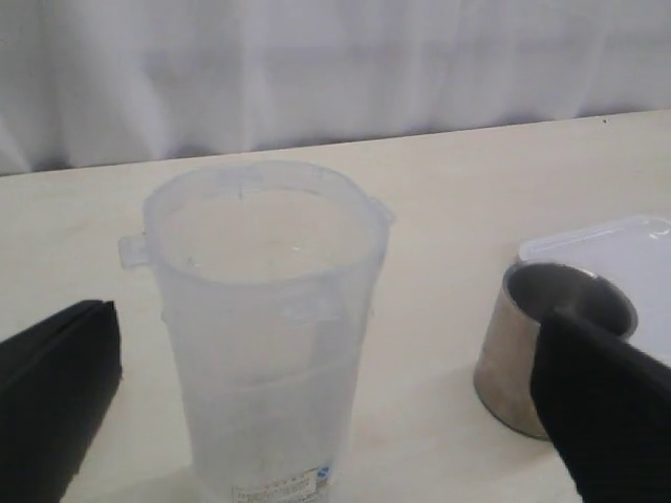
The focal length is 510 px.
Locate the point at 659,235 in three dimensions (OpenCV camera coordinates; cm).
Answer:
(31.1, 0.7, 49.6)

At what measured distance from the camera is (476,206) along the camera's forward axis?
0.522m

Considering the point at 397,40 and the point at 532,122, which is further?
the point at 532,122

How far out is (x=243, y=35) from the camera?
53.3 cm

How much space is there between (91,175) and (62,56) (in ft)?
0.373

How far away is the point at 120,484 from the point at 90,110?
1.232 feet

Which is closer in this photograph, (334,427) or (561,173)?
(334,427)

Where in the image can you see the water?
(275, 424)

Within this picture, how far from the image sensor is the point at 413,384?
322 mm

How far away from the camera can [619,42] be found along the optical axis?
2.394 ft

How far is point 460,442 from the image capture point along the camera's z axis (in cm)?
28.9

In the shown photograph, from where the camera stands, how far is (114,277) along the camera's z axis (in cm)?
38.9

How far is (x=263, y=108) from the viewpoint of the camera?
1.909 ft

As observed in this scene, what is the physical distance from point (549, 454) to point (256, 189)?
0.725 feet

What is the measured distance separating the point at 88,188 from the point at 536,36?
566mm

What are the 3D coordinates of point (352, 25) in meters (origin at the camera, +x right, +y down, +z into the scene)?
(0.021, -0.223, 0.571)

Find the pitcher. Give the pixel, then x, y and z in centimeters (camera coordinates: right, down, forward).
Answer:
(267, 304), at (-1.8, 2.1, 14.2)

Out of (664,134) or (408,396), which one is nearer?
(408,396)

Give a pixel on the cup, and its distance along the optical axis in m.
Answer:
(509,362), 0.287 m

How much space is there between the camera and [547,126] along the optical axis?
734 mm
